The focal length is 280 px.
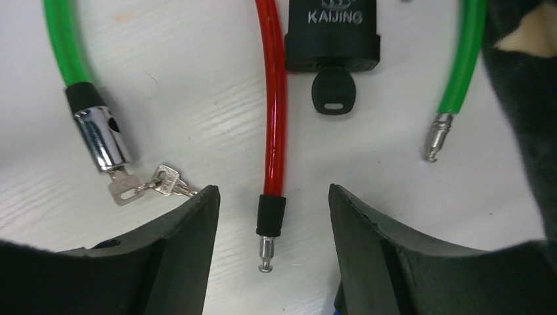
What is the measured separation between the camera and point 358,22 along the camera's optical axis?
0.531 feet

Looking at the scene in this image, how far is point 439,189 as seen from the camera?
19.2cm

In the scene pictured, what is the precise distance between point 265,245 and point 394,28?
16.6cm

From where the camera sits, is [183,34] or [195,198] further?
[183,34]

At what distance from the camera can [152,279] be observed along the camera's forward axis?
0.216 feet

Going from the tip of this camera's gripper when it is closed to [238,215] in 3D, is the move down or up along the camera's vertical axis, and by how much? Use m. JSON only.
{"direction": "down", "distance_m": 0.022}

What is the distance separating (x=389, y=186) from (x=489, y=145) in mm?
74

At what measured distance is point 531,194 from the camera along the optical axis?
19.2cm

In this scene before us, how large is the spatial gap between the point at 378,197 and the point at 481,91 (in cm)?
9.9

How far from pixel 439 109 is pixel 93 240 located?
0.250 metres

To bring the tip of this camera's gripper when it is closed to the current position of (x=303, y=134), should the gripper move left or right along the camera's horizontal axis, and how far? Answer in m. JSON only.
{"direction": "right", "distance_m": 0.019}

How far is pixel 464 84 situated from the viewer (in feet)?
0.593

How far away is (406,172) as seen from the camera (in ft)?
0.627

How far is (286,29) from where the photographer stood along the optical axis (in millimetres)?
187

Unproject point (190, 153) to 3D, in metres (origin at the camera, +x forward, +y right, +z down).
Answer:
(0.190, -0.058, -0.003)

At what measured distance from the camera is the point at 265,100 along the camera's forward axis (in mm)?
189

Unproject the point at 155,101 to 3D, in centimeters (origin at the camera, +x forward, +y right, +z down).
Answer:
(18.9, -8.1, -3.8)

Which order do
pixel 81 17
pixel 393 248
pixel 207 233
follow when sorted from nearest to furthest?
1. pixel 393 248
2. pixel 207 233
3. pixel 81 17

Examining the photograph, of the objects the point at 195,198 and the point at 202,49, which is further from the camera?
the point at 202,49

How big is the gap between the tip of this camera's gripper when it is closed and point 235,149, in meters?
0.053

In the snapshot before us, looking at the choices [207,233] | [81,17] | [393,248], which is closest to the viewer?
[393,248]

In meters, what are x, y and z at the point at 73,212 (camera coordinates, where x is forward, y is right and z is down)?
(0.192, -0.139, 0.037)

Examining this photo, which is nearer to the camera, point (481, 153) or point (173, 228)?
point (173, 228)

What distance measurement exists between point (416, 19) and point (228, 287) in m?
0.220

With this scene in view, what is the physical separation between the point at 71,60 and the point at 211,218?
14.7 cm

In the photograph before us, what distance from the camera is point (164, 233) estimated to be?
0.083 meters

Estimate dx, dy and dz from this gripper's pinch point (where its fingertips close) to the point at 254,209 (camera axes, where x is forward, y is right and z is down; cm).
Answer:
(4.2, -1.4, 1.7)
